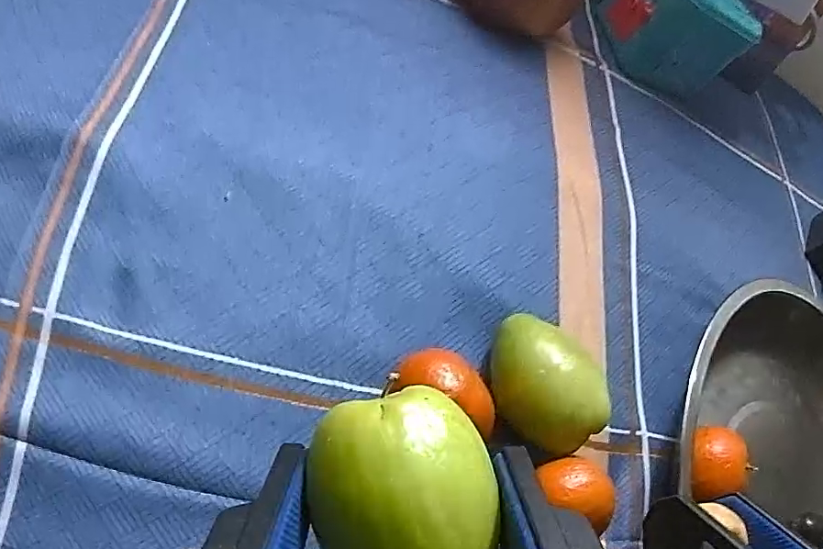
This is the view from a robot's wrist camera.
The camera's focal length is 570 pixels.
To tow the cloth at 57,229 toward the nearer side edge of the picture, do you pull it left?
yes
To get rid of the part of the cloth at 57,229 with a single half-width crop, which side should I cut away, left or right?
left
